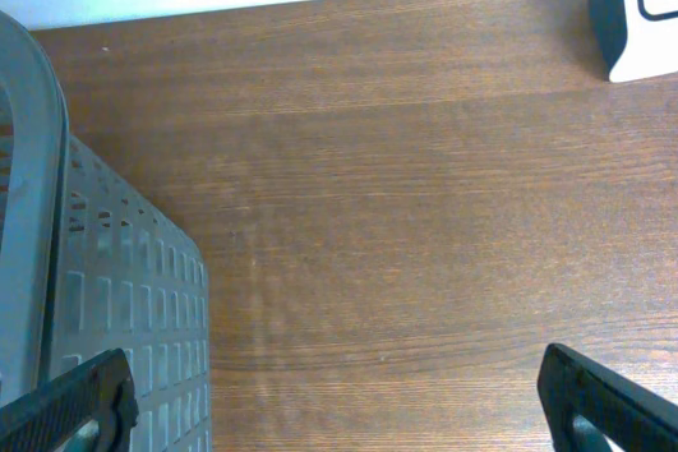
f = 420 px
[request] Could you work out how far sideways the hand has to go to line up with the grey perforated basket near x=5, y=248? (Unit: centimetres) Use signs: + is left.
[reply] 11.3
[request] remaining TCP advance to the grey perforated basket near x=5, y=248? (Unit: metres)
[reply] 0.051
